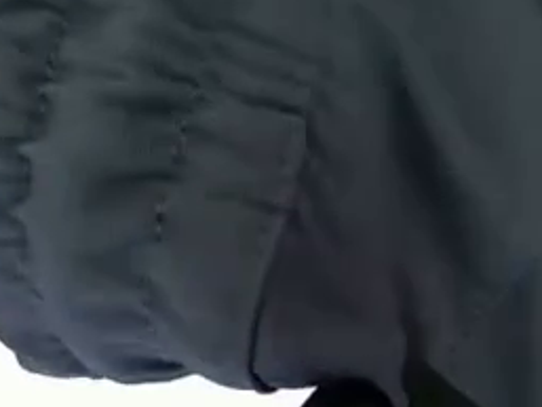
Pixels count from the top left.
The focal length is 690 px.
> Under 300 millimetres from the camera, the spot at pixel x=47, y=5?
Yes
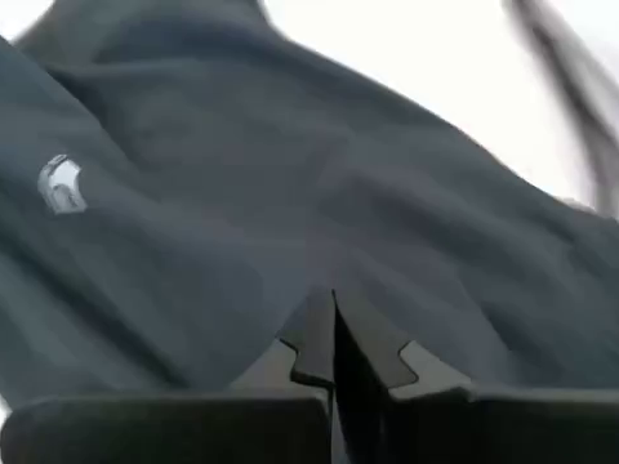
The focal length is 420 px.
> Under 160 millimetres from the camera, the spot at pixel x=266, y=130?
No
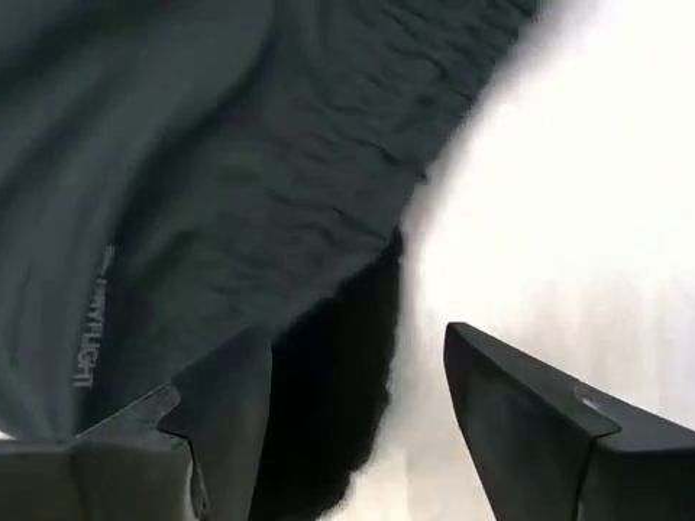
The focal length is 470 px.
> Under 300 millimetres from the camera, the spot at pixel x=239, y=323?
Yes
